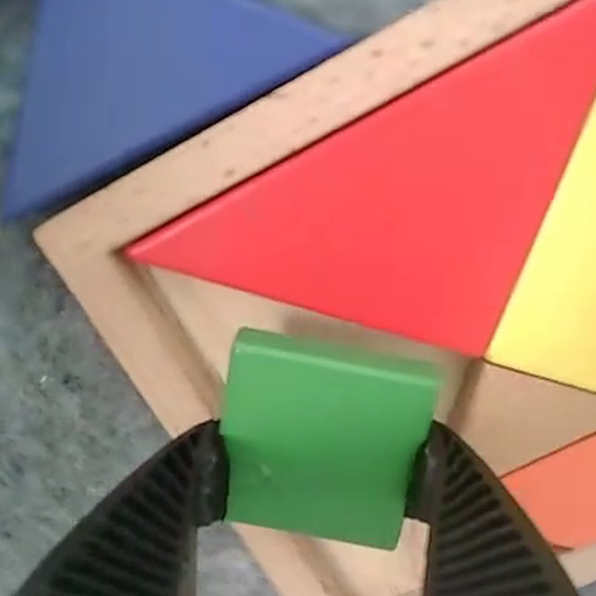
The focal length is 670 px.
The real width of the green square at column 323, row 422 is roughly four centimetres.
